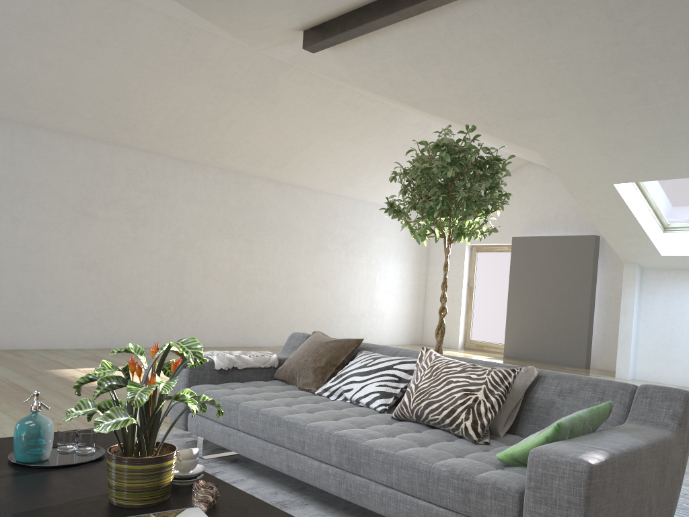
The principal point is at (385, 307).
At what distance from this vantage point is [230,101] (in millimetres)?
7688

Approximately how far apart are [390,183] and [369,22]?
5.43 meters

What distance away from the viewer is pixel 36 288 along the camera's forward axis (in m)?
7.50

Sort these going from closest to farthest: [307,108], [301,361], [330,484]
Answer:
[330,484] → [301,361] → [307,108]

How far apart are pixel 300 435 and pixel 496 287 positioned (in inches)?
382

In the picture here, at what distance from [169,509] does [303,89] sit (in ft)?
22.8

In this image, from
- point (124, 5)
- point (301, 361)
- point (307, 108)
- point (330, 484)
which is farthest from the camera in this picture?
point (307, 108)

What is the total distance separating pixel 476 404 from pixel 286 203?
325 inches

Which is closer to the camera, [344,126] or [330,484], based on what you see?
[330,484]

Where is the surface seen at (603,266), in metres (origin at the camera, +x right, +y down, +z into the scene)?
(3.71, -0.71, 10.16)

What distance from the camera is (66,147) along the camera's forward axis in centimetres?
764

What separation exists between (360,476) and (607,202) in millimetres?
6211

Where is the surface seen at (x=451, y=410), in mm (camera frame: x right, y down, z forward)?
(273, 423, 2474)

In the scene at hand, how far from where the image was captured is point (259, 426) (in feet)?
9.19

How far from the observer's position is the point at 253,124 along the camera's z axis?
326 inches

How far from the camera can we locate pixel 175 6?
465cm

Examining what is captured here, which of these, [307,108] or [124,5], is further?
[307,108]

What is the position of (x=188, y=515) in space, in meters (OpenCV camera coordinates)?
(-0.47, 0.50, 1.43)

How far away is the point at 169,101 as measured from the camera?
7.43 metres

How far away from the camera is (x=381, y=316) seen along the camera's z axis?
12.0m

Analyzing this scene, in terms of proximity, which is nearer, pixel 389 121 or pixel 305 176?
pixel 389 121

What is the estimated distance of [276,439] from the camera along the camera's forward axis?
2708mm

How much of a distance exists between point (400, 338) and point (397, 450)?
33.4ft
